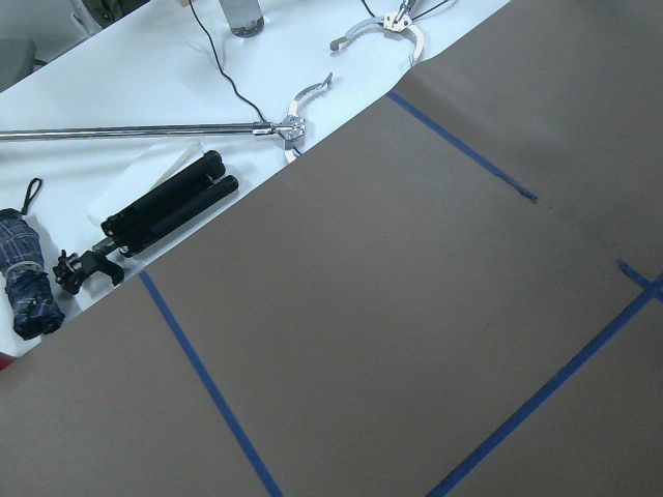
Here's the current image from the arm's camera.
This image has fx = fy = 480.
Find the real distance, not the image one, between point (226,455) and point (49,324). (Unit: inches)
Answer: 11.7 in
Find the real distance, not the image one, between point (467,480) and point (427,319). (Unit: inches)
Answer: 6.0 in
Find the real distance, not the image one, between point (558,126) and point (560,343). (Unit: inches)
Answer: 10.4 in
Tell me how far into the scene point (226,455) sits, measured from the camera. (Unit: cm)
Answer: 47.3 cm, roughly.
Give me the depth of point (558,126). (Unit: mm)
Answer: Estimated at 572 mm.
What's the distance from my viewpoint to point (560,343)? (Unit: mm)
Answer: I'd say 463 mm.
